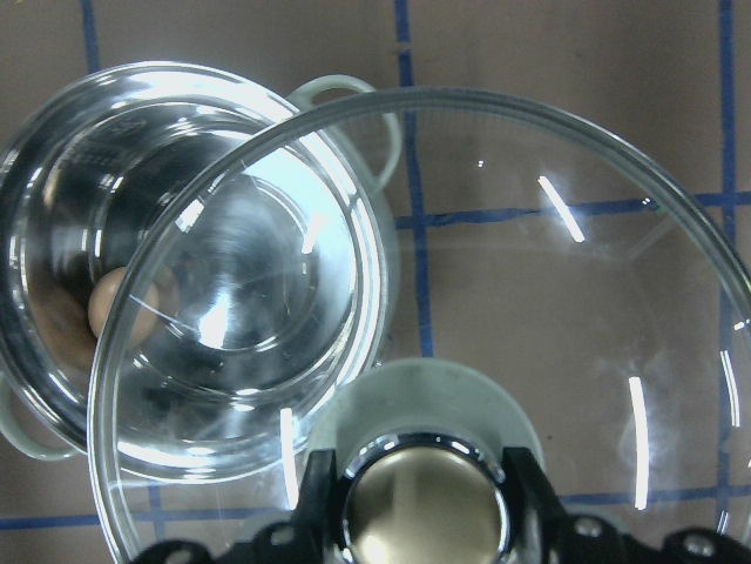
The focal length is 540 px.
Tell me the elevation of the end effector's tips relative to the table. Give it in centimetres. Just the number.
27.7
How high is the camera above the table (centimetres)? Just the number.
42.8
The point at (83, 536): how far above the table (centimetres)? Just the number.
0.0
